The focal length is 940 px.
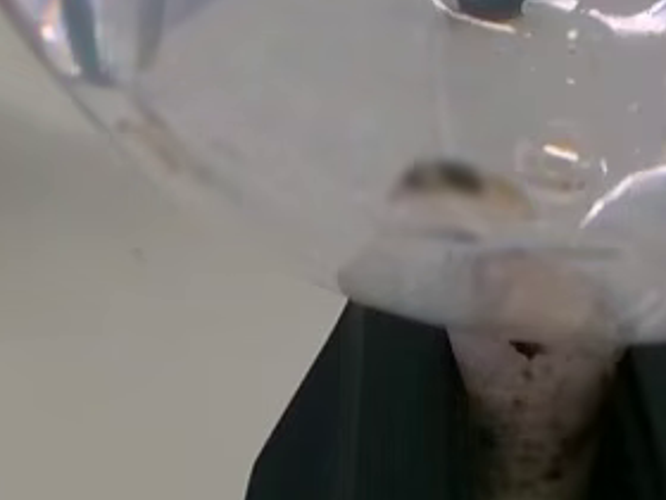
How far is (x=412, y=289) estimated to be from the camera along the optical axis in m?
0.066

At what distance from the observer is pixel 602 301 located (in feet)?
0.214

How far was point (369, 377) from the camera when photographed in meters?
0.068

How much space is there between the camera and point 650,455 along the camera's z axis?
64 millimetres

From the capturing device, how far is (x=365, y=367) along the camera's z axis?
6.9 cm

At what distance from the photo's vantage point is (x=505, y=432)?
0.230ft

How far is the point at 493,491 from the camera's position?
0.073 m
